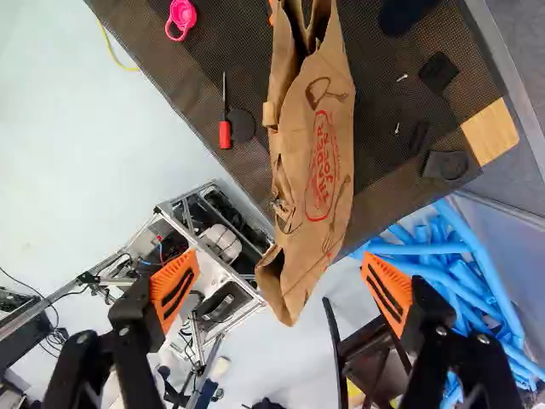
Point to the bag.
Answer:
(315, 162)

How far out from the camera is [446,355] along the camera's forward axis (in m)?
0.093

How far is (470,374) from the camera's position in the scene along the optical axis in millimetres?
96

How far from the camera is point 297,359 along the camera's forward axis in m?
1.675

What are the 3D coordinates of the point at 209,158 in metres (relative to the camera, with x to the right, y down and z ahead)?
(-0.424, -0.316, 1.195)

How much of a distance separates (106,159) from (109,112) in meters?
0.289

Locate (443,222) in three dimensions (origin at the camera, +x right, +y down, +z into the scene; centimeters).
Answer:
(86.2, 5.4, 107.2)

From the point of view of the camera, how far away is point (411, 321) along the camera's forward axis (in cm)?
11.3

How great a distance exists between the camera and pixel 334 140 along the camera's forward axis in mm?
408

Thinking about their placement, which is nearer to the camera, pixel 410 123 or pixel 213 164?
pixel 410 123

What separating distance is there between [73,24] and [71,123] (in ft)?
1.739

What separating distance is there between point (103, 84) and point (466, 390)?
1.698 m

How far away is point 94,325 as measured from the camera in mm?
1785

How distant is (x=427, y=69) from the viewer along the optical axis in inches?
16.77

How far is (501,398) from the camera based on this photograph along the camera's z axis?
2.92 inches

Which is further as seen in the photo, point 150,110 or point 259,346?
point 259,346

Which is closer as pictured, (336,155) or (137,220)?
(336,155)

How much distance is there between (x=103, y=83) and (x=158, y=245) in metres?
1.033
